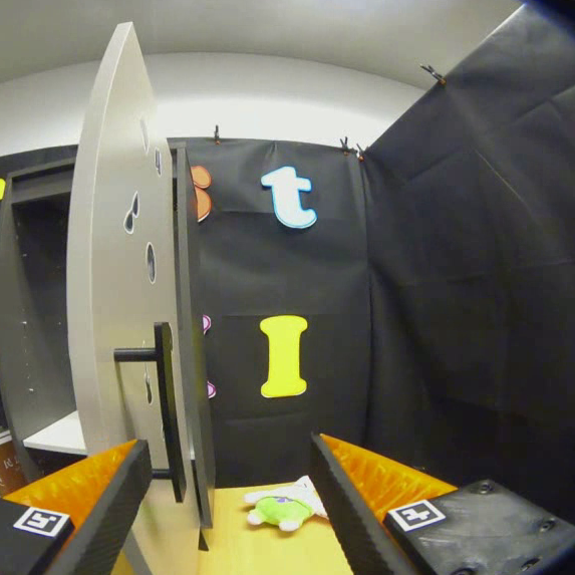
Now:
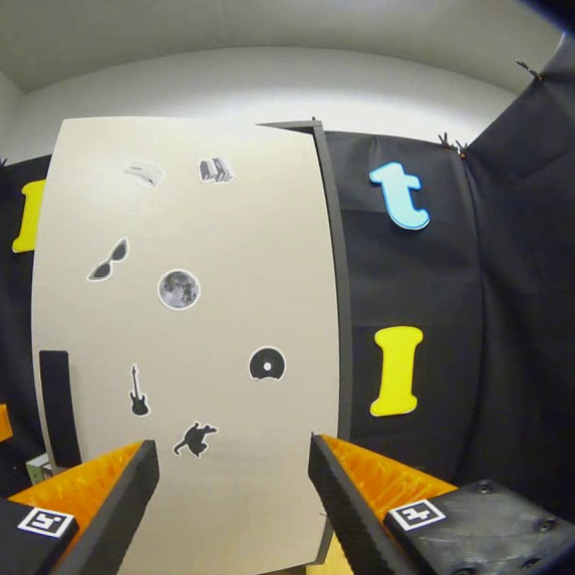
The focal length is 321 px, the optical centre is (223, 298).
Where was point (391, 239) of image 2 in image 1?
[278, 237]
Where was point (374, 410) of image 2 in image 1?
[265, 392]
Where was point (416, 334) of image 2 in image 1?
[301, 323]
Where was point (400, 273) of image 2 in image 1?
[284, 268]
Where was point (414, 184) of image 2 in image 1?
[305, 186]
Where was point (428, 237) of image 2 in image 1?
[316, 234]
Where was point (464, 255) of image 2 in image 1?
[352, 250]
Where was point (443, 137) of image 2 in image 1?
[344, 141]
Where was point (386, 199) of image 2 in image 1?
[274, 200]
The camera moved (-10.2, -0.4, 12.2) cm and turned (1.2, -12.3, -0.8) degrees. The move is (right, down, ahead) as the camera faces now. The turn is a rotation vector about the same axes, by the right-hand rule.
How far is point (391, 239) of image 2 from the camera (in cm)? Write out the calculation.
Same point in image 1: (278, 237)
Lens distortion: too large to triangulate
Depth ≈ 82.6 cm
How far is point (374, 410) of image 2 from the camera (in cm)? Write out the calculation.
Same point in image 1: (265, 392)
Lens distortion: too large to triangulate
Depth ≈ 76.8 cm
